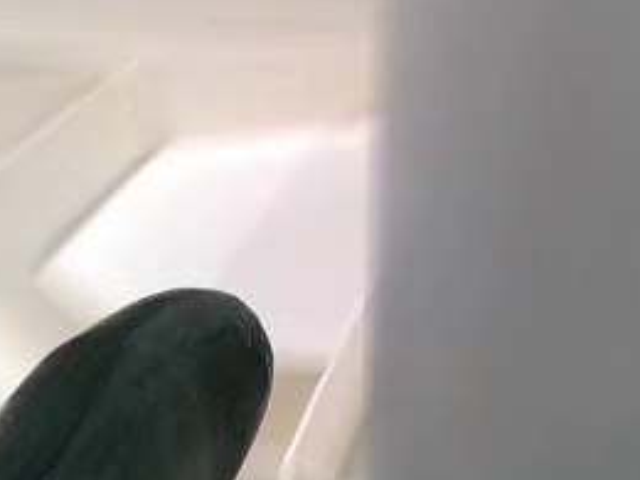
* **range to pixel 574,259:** 6.6cm
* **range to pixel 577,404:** 7.0cm
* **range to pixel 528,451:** 7.2cm
